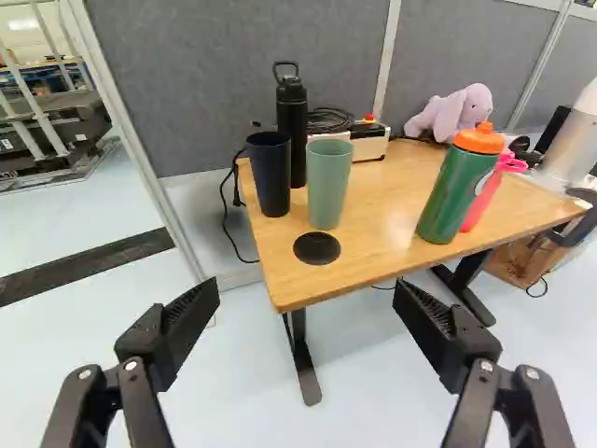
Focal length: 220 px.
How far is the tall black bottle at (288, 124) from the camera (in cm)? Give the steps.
Physical size ≈ 6.6 cm
Edges: (278, 125), (306, 123)
Size in pixels = sqrt((306 - 278)^2 + (125 - 123)^2) = 28 px
Distance from the camera = focal length * physical size / size in pixels = 220 * 6.6 / 28 = 51.9 cm
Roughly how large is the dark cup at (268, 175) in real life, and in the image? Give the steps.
Physical size ≈ 17.9 cm
Edges: (268, 132), (268, 216)
Size in pixels = 216 - 132 = 84 px
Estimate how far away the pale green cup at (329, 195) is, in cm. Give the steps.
Physical size ≈ 18.1 cm
Edges: (329, 138), (329, 229)
Size in pixels = 229 - 138 = 91 px
Distance from the camera = focal length * physical size / size in pixels = 220 * 18.1 / 91 = 43.8 cm
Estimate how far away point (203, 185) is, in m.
0.834
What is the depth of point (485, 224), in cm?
50.0
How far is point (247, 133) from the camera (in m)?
0.780
